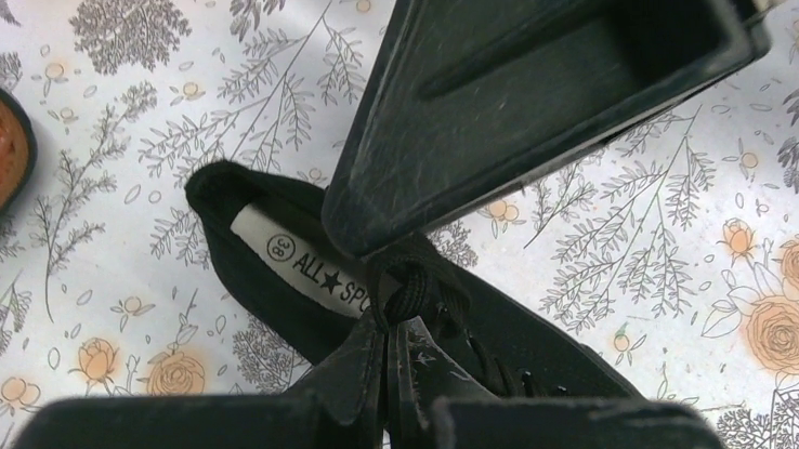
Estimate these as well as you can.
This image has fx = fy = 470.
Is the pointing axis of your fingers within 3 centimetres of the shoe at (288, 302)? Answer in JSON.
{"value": false}
